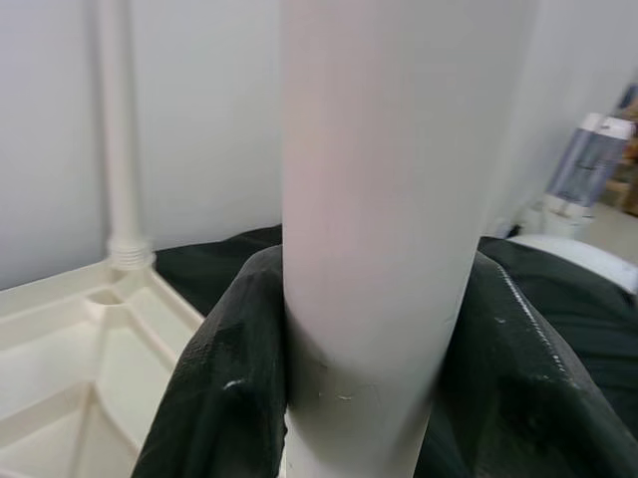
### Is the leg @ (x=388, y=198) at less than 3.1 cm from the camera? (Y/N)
N

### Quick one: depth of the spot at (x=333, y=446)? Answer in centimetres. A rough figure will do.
8 cm

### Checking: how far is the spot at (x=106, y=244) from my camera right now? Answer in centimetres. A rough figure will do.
50 cm

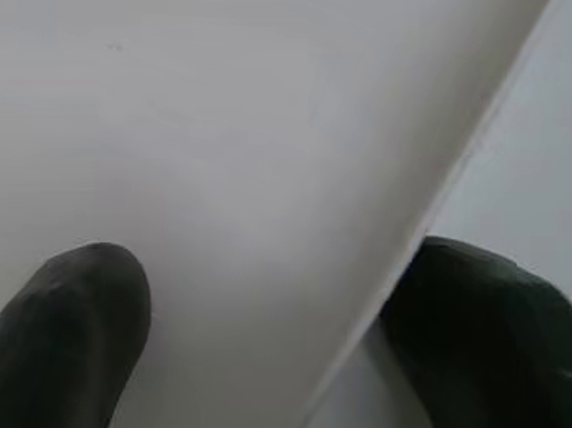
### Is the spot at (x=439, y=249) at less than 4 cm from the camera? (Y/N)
N

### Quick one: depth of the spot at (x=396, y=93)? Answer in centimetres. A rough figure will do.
13 cm

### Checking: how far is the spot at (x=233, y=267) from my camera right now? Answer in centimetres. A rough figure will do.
11 cm

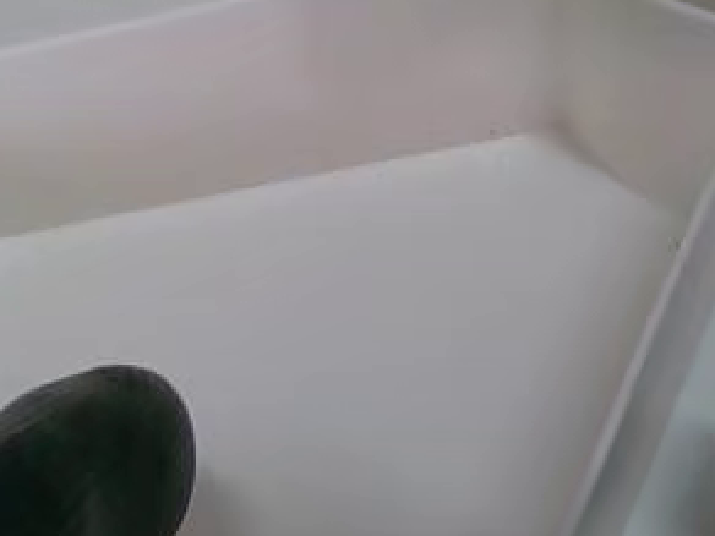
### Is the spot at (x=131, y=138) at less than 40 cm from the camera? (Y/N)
Y

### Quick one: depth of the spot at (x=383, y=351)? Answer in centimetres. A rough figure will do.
13 cm

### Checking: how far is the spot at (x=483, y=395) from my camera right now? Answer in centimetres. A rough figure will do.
12 cm

